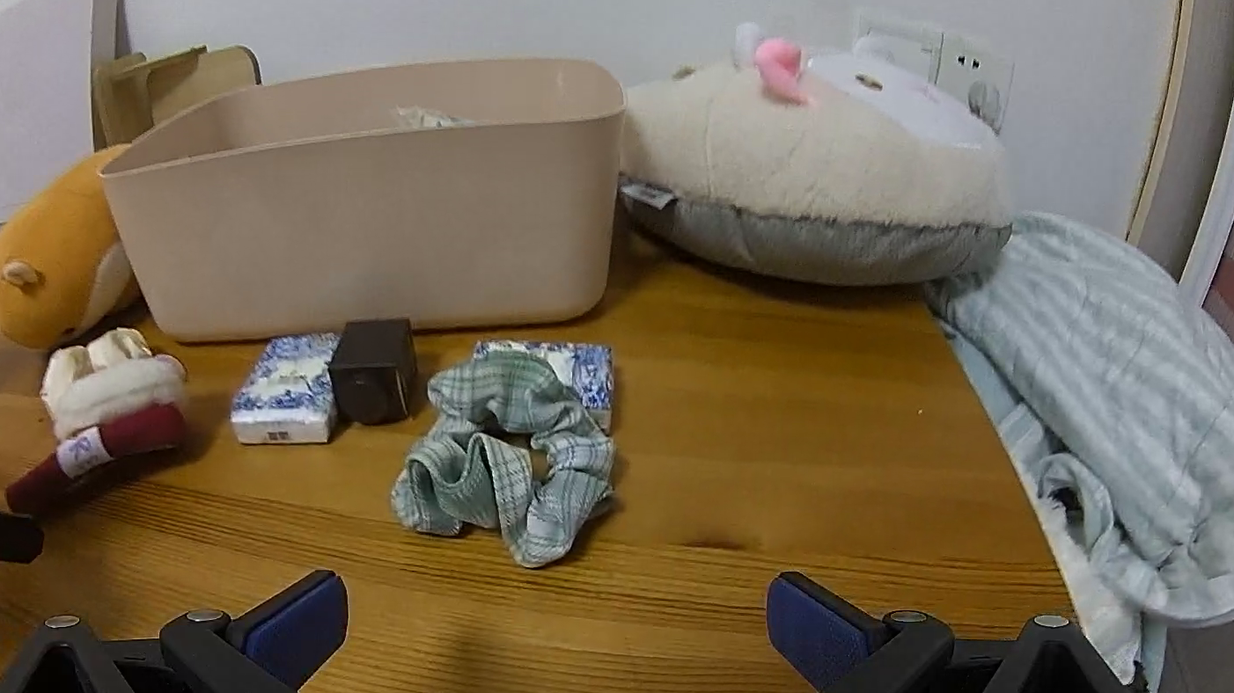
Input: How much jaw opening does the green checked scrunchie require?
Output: 7.5 centimetres.
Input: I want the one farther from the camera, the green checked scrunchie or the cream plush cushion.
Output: The cream plush cushion.
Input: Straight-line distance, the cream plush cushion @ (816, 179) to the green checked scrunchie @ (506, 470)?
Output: 22.4 centimetres.
